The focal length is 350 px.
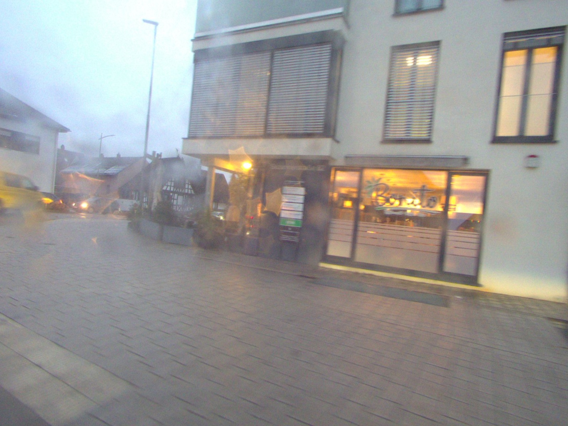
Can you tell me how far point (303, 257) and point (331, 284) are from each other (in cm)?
270

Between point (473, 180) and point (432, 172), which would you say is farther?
point (473, 180)

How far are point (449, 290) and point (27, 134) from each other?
38.6 meters

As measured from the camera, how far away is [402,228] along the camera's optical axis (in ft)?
29.9

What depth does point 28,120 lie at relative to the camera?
32.7 metres

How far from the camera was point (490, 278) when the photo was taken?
8.06 m

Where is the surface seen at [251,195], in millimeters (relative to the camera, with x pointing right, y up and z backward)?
(-1032, 533, -10954)

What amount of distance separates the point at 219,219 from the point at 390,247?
511cm

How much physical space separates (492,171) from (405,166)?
1.92 meters

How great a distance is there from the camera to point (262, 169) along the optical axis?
10.5m

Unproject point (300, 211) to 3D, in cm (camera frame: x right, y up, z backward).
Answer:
(47, 5, -1010)

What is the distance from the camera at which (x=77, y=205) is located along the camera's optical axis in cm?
3022

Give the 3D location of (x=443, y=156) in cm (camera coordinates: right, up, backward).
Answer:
(384, 130, -848)

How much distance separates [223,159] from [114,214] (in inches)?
922

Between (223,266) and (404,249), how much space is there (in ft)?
15.3

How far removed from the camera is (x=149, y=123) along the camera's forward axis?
14556 millimetres

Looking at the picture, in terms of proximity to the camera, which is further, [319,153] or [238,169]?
[238,169]

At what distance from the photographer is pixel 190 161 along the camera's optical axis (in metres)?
11.3

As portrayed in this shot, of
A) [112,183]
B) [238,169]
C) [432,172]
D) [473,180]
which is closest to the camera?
[432,172]

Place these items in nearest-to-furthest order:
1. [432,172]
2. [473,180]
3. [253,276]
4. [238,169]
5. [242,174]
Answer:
[253,276], [432,172], [473,180], [242,174], [238,169]

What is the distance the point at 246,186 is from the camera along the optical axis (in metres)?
11.5

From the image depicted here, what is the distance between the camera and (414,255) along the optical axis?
8967mm

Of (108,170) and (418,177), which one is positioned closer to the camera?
(418,177)
